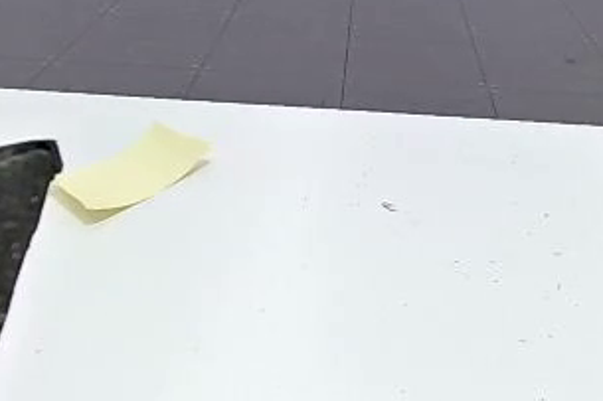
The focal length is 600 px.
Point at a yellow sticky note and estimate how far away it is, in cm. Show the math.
Position in the image: (165, 155)
Edge pixels: (77, 201), (194, 138)
Size in pixels = sqrt((194 - 77)^2 + (201 - 138)^2) = 133 px
True size: about 8.2 cm
Depth = focal length * true size / size in pixels = 600 * 8.2 / 133 = 37.0 cm
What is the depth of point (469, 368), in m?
0.272
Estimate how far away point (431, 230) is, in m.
0.349
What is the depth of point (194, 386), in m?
0.256
